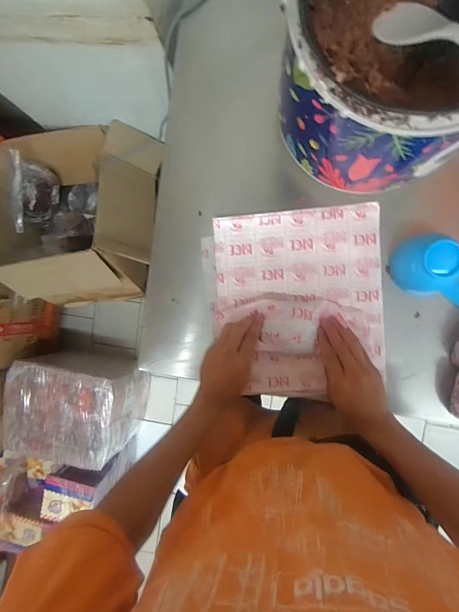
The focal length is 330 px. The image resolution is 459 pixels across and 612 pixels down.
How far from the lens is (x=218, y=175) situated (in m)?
0.800

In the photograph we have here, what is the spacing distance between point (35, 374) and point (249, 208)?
887mm

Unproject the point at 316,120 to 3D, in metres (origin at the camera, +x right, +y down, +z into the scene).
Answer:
(0.094, -0.199, 0.379)

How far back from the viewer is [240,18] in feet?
2.116

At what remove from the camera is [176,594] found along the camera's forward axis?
241 mm

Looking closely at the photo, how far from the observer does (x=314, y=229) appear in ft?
1.721

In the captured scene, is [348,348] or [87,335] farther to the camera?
[87,335]

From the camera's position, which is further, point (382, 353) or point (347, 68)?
point (382, 353)

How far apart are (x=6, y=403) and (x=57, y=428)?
20.2 cm

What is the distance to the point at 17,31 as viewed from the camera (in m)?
0.620

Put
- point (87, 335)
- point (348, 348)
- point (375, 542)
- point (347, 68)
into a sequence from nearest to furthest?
point (375, 542) → point (347, 68) → point (348, 348) → point (87, 335)

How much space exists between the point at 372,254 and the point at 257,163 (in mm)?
409

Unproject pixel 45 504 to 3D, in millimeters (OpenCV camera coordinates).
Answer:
(-644, 694, 1101)

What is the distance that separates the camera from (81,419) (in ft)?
3.595

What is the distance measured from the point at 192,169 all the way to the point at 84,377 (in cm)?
73.6

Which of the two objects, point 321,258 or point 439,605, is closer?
point 439,605

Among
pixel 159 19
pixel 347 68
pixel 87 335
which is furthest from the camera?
pixel 87 335

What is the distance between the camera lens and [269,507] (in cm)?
33.4

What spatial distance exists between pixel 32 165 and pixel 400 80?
941mm

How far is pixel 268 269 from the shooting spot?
0.531 meters

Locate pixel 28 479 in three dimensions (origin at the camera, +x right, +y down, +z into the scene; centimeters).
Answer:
(-79.6, 69.0, 125.6)

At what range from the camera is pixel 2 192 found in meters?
0.974

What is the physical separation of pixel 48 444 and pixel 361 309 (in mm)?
1137
